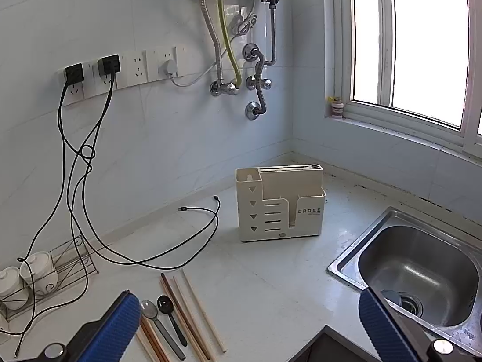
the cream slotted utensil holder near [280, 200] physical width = 20.7 cm
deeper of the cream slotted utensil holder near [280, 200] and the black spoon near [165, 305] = the cream slotted utensil holder
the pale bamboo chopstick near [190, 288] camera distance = 55.8 cm
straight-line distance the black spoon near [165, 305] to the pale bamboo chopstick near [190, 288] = 7.1 cm
